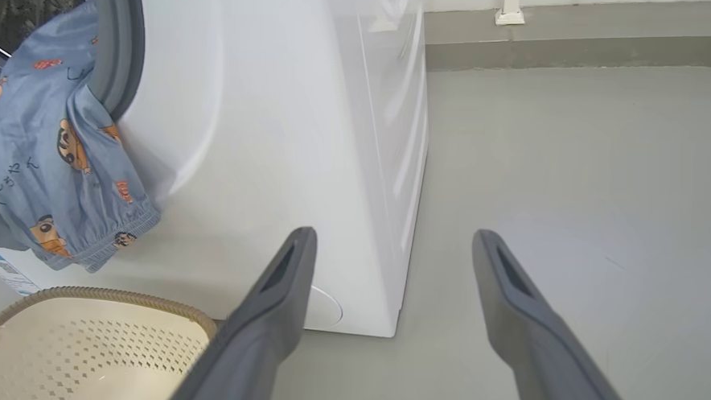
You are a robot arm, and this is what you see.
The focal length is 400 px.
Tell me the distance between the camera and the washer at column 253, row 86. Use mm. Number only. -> 252
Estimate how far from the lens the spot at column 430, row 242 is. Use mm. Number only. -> 559
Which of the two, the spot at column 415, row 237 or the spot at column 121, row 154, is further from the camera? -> spot at column 415, row 237
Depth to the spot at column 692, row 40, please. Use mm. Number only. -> 749
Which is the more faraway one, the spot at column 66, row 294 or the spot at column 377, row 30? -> spot at column 66, row 294
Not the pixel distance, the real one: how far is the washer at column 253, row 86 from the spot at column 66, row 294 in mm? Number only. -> 343
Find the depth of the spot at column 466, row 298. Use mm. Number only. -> 489
